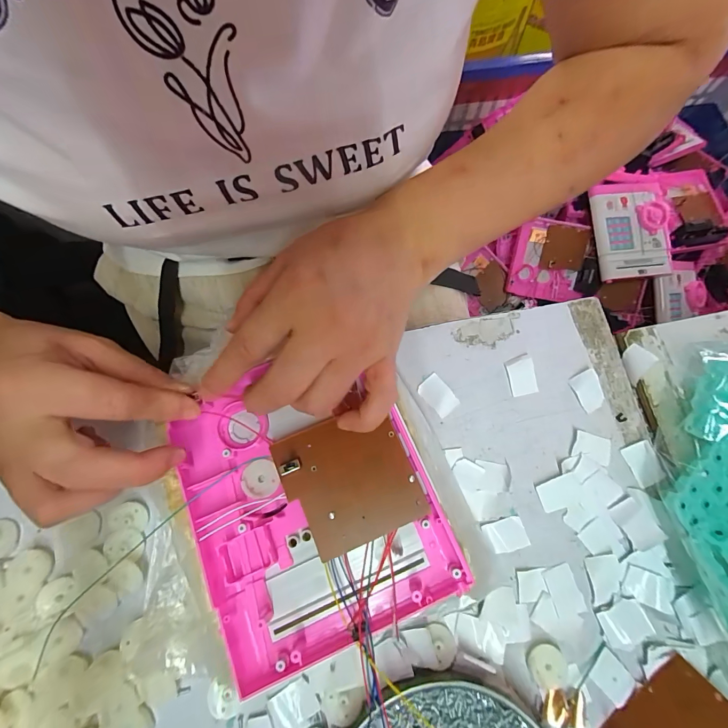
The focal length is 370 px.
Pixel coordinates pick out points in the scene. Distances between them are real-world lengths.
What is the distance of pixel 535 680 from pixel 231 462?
231mm

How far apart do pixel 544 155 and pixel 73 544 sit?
385 millimetres

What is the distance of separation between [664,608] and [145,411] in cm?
33.9

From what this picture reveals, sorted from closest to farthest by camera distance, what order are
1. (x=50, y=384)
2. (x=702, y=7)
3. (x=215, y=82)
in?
(x=215, y=82) → (x=50, y=384) → (x=702, y=7)

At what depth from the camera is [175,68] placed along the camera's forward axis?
0.148 metres

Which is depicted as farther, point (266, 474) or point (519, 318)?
point (519, 318)

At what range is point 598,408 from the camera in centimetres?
27.8

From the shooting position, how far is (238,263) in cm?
30.4

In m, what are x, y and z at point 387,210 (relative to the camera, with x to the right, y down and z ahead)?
(0.014, -0.089, 0.214)

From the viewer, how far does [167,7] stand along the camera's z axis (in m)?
0.139

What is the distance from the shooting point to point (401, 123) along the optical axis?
0.623ft

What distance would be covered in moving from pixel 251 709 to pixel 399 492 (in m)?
0.161

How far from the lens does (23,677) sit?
21.9 cm

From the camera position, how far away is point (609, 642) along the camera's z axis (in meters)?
0.237

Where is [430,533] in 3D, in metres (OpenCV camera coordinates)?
(0.038, 0.098, 0.213)

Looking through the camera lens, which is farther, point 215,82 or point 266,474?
point 266,474

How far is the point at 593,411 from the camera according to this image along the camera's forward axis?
0.909 ft

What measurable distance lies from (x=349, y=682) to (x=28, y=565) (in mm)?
215

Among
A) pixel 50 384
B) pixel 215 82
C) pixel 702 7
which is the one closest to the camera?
pixel 215 82

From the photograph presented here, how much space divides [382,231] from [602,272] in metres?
0.576

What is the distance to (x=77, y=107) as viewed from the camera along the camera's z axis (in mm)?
152

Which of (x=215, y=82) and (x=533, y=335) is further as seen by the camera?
(x=533, y=335)

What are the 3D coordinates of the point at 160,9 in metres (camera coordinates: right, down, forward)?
(-0.077, -0.133, 0.140)
